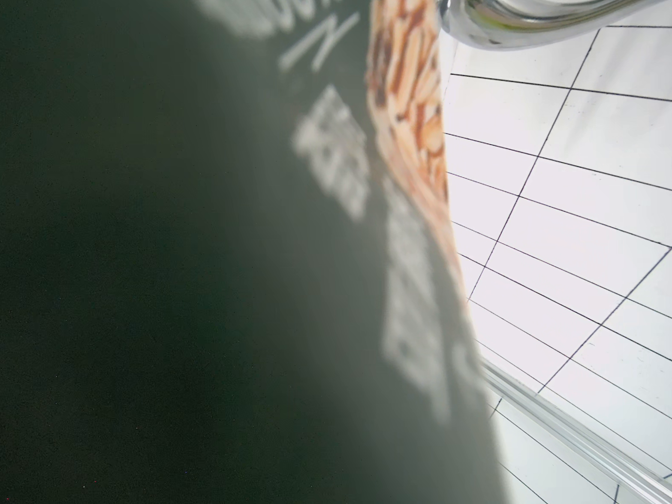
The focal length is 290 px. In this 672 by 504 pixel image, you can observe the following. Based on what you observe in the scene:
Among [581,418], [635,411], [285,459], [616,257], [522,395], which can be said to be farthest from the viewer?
[522,395]

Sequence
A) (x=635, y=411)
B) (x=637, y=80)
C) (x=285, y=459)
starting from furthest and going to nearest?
(x=635, y=411) → (x=637, y=80) → (x=285, y=459)

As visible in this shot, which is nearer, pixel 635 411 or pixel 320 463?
pixel 320 463

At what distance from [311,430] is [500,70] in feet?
1.600

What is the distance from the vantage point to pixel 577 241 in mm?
437

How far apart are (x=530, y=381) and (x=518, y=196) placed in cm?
31.7

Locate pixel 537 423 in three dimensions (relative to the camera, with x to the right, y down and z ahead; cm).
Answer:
(33.6, 27.3, 54.4)

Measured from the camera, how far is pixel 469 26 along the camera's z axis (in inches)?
9.44

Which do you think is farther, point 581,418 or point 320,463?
point 581,418

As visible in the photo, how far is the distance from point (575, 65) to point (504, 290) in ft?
1.006

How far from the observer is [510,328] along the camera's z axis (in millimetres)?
552

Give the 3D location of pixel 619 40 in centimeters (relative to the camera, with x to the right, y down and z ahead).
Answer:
(29.0, -20.5, 34.2)

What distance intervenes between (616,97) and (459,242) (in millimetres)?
253

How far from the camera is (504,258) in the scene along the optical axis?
50.9 cm

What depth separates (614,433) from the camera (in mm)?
488

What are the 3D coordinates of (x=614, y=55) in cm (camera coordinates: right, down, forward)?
(29.1, -19.5, 35.0)

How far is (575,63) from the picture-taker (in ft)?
1.210

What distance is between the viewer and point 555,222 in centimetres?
44.6

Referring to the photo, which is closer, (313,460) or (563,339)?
(313,460)

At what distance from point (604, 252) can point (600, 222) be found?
39mm

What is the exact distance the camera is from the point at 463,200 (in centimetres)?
51.3

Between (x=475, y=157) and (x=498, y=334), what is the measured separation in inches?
11.96

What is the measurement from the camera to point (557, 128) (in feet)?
1.314
